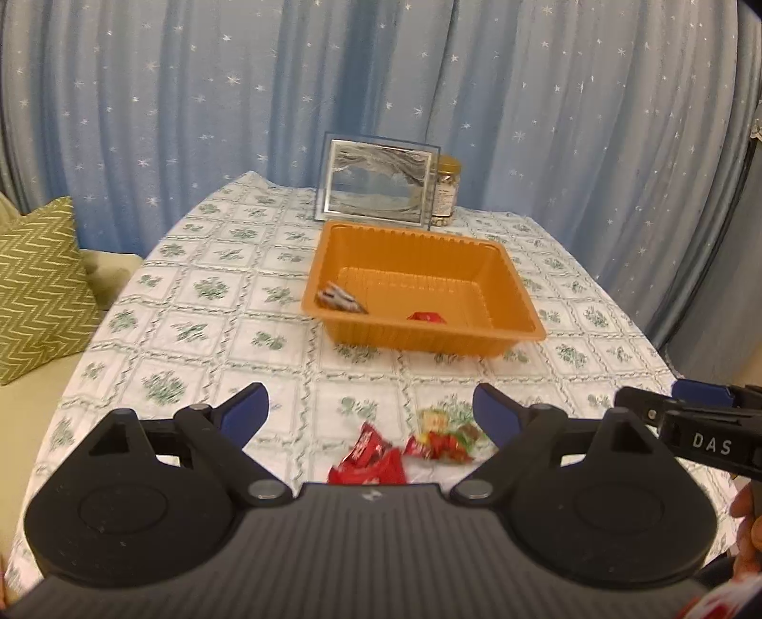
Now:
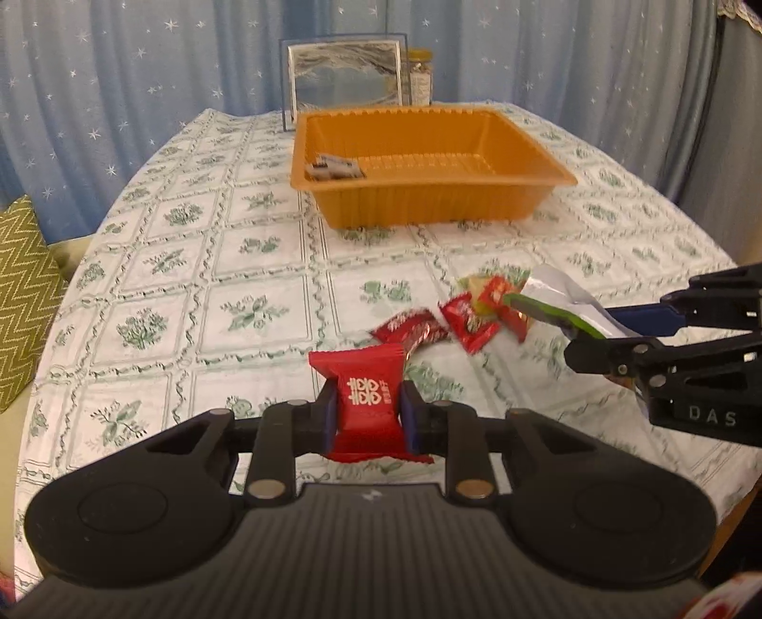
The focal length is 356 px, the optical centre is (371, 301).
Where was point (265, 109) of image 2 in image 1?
[302, 183]
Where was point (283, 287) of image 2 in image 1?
[280, 385]
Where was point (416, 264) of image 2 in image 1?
[388, 388]
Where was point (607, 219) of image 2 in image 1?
[576, 363]
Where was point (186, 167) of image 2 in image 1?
[220, 235]
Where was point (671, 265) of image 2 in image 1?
hidden
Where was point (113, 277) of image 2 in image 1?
[144, 331]
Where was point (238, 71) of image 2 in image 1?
[285, 142]
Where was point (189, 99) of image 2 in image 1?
[236, 156]
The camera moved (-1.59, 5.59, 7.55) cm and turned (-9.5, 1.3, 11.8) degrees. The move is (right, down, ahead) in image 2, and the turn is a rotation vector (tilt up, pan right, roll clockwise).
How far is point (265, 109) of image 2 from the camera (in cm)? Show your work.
Match in image 1: (302, 183)
Lens distortion: too large to triangulate
Depth by eye ≈ 70.4 cm
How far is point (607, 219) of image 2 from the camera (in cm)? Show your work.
Match in image 1: (576, 363)
Lens distortion: too large to triangulate
Depth by eye ≈ 35.5 cm
